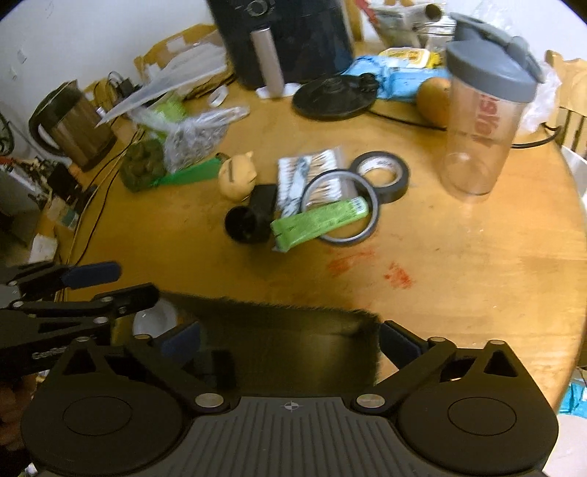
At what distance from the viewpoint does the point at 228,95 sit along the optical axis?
0.52 metres

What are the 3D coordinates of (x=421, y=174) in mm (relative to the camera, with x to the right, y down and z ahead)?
(156, -89, 297)

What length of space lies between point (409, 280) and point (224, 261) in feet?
0.65

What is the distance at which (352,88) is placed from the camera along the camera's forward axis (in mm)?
386

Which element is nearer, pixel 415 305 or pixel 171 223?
pixel 415 305

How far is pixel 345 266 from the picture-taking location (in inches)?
10.36

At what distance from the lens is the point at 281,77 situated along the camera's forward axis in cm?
43.0

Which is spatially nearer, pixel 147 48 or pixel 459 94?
pixel 459 94

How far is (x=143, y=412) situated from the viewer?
4.4 cm

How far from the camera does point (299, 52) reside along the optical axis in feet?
1.35

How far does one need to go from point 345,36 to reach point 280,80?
15.2cm

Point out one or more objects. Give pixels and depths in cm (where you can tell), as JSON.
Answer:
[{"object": "thin tape ring", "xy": [375, 215]}, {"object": "green tube", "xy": [319, 222], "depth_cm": 27.0}, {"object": "black tape roll", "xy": [382, 174], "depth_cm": 30.6}, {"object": "cardboard box", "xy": [279, 319]}, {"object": "cotton swab pack", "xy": [312, 173], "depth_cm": 30.7}, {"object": "orange fruit", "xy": [433, 97], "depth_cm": 30.6}]

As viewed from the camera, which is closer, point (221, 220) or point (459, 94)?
point (459, 94)

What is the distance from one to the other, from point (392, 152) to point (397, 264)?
0.16 meters

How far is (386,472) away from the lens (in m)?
0.03

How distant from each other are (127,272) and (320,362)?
0.29 meters

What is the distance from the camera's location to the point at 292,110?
42.3cm

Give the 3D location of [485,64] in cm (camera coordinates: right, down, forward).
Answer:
(14.6, -13.9, 13.1)
